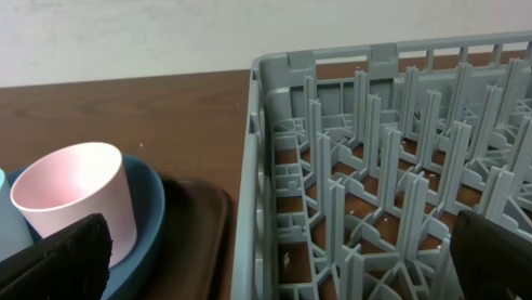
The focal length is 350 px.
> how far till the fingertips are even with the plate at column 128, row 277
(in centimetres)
Roughly 9.0 cm ahead of the tips.
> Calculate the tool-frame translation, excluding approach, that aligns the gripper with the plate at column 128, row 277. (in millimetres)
Shift 95 mm left and 120 mm down.
